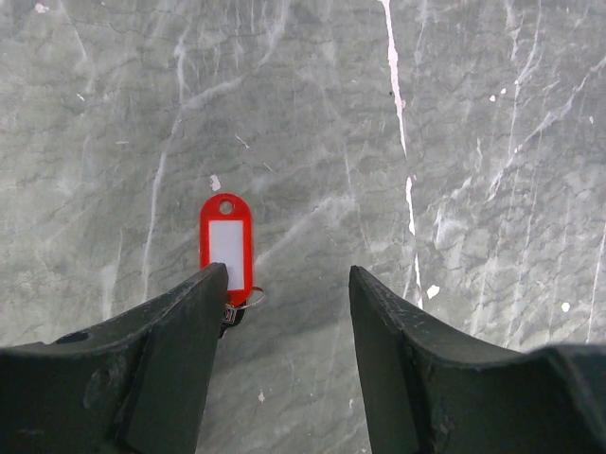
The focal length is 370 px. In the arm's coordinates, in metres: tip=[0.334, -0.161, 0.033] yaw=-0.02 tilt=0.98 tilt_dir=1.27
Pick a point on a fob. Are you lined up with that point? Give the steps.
Fob: at (225, 244)
Going straight down, the gripper lands at: (285, 272)
Offset right in the picture ≈ -0.028 m
Offset up in the picture ≈ 0.012 m
Picture right, in the arm's axes = (cos(yaw), sin(yaw)) = (cos(-0.02), sin(-0.02)) = (1.000, -0.020)
Picture up, in the arm's axes = (-sin(yaw), cos(yaw)) = (0.020, 1.000)
Move = offset right · picture right + offset up · picture up = -0.028 · (1.000, -0.020) + 0.012 · (0.020, 1.000) = (-0.028, 0.013) m
Target = tip + move = (0.334, -0.161) + (-0.028, 0.013) = (0.306, -0.148) m
Distance to move = √((-0.028)² + 0.013²) = 0.031 m
Lined up (within 0.02 m)? 0.031 ≥ 0.02, so no
